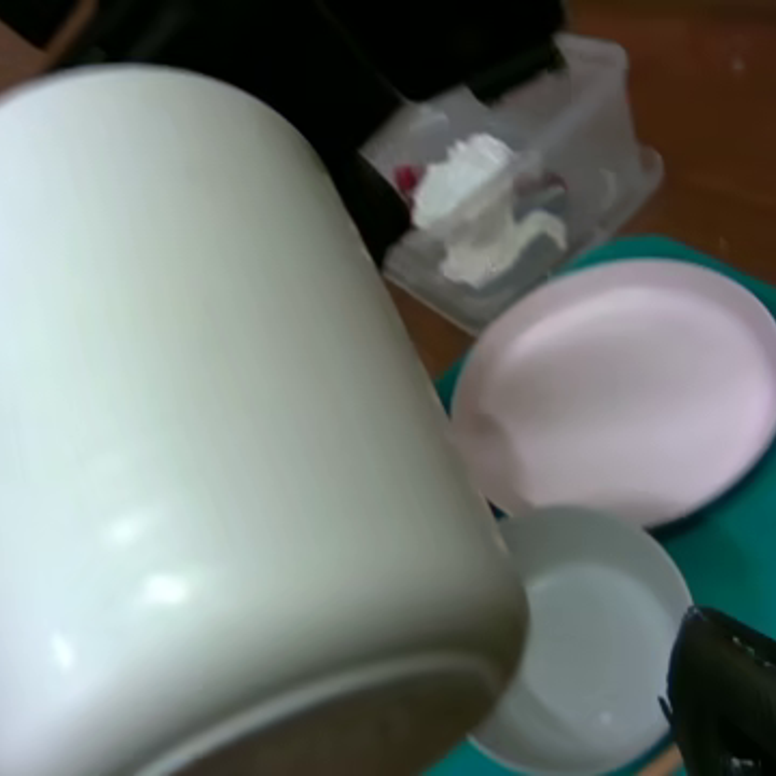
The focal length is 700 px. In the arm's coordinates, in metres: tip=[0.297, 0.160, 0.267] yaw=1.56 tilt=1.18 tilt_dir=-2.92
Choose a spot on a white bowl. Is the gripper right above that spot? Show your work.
White bowl: at (578, 721)
Going straight down, the gripper lands at: (332, 641)
Gap right in the picture ≈ -0.025 m, after correcting for the viewing angle (in raw pixels, the point is right of the landing spot)
Gap up in the picture ≈ 0.053 m, after correcting for the viewing angle (in raw pixels, the point is below the landing spot)
Picture right, in the arm's axes = (cos(yaw), sin(yaw)) = (cos(1.56), sin(1.56)) = (0.011, 1.000)
Picture up, in the arm's axes = (-sin(yaw), cos(yaw)) = (-1.000, 0.011)
Move = gap right * picture right + gap up * picture up = -0.025 * (0.011, 1.000) + 0.053 * (-1.000, 0.011) = (-0.053, -0.024) m
Target = tip + move = (0.297, 0.160) + (-0.053, -0.024) = (0.244, 0.136) m
Distance to move = sqrt((-0.053)^2 + (-0.024)^2) = 0.058 m
Lined up (within 0.02 m)? 0.058 >= 0.02, so no
